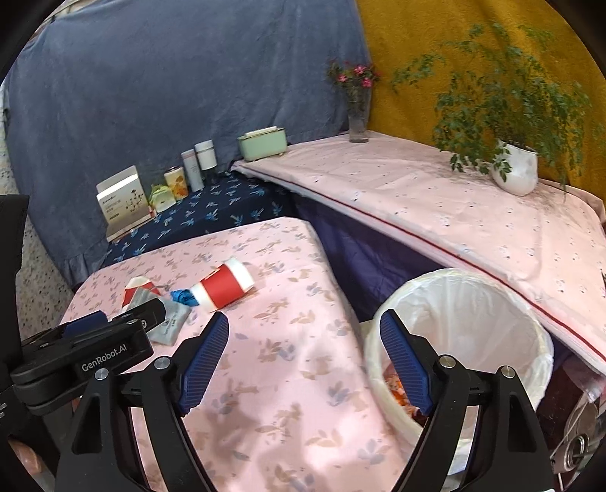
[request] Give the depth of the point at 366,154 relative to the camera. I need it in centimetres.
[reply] 78.3 centimetres
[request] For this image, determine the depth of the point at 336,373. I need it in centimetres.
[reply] 22.3 centimetres
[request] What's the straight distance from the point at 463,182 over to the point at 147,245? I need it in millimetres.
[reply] 922 millimetres
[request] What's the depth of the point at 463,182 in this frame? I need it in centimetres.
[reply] 50.6 centimetres
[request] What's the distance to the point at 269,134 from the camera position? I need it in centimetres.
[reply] 84.5 centimetres
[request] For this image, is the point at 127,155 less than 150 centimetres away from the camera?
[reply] yes
